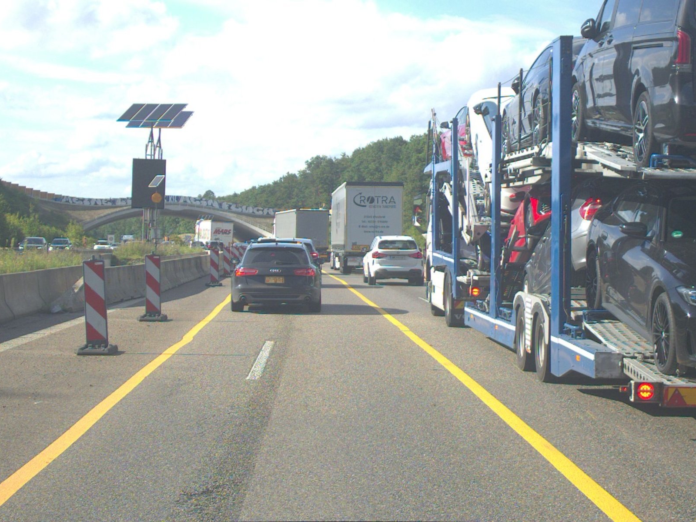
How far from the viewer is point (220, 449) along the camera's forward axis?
1076 centimetres

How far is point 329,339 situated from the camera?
22.4 meters

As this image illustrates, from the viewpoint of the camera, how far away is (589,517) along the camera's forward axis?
27.1 feet

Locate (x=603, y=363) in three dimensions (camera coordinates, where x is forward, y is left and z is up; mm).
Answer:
(12983, -2225, -885)

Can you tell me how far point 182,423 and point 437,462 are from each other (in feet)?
9.22

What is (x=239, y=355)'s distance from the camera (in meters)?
19.2

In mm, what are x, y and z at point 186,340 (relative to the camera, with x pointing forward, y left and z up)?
(21833, 2364, -1158)

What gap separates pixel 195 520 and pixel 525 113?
1368 centimetres

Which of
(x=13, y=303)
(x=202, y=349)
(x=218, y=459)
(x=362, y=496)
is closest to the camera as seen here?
(x=362, y=496)

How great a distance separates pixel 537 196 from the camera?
20.0 metres

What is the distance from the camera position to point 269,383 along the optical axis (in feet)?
50.7

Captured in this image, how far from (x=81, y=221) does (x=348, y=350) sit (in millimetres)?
3957

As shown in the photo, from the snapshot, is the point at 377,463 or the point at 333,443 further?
the point at 333,443

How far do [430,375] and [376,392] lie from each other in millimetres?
1963

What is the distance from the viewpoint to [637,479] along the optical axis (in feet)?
31.7

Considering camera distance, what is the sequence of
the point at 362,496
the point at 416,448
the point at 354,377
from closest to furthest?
1. the point at 362,496
2. the point at 416,448
3. the point at 354,377

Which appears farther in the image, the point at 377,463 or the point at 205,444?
the point at 205,444

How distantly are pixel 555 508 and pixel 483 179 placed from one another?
605 inches

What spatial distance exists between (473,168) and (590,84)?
404 inches

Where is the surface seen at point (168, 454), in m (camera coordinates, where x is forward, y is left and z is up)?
(10.49, 1.26, -1.35)

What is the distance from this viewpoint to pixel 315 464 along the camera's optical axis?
10.3 metres

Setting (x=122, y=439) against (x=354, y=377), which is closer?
(x=122, y=439)

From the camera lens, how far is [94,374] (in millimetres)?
16328
